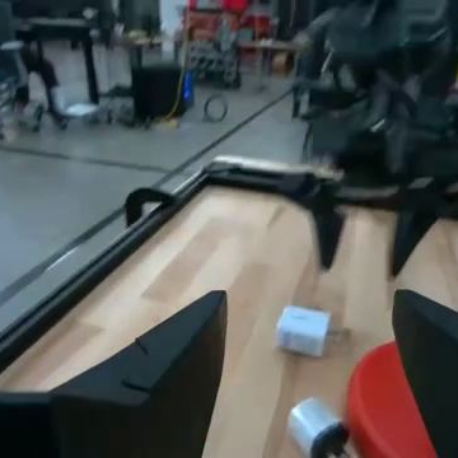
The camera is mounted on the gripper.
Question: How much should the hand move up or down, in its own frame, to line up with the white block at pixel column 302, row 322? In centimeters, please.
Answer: Down by 14.9 centimeters.

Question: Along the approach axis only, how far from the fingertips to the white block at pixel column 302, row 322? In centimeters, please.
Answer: 22.9 centimeters.

